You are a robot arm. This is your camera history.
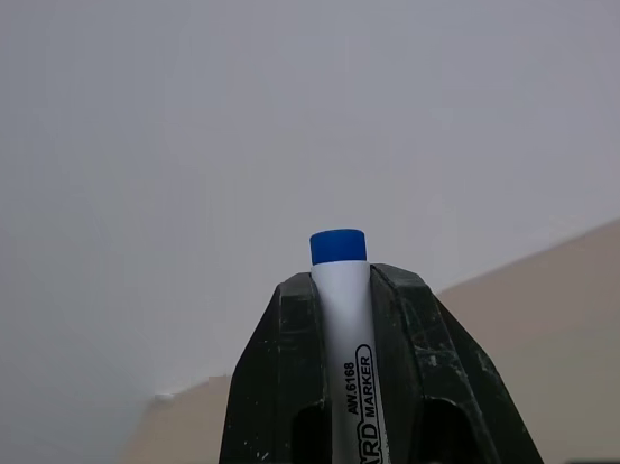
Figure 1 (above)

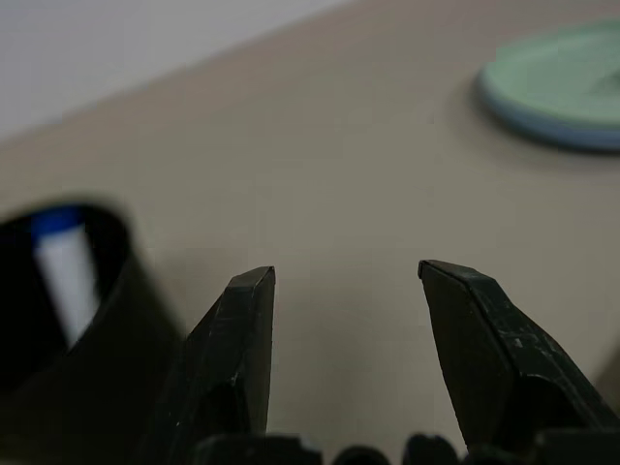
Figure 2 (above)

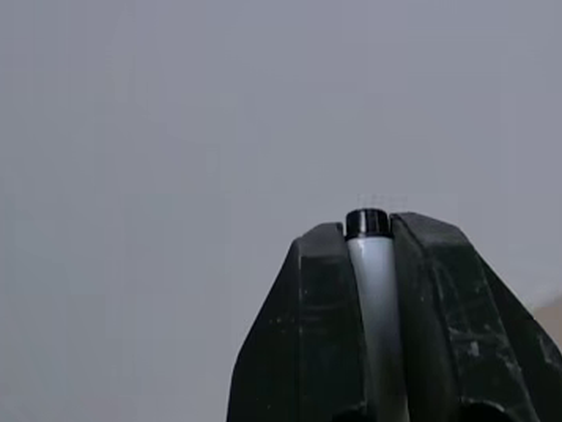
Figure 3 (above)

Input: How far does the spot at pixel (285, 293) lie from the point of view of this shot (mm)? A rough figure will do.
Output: 73
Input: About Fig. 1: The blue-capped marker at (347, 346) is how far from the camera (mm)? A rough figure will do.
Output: 87
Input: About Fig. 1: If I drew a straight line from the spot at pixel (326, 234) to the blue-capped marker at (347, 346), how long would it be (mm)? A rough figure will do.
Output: 24
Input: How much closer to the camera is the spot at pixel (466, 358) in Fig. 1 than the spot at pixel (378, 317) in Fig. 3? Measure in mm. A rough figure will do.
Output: 20
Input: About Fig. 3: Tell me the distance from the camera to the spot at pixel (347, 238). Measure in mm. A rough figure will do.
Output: 91
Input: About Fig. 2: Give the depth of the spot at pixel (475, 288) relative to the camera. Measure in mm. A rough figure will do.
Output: 76
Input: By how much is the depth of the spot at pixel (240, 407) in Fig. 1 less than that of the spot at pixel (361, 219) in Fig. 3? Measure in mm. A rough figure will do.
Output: 32
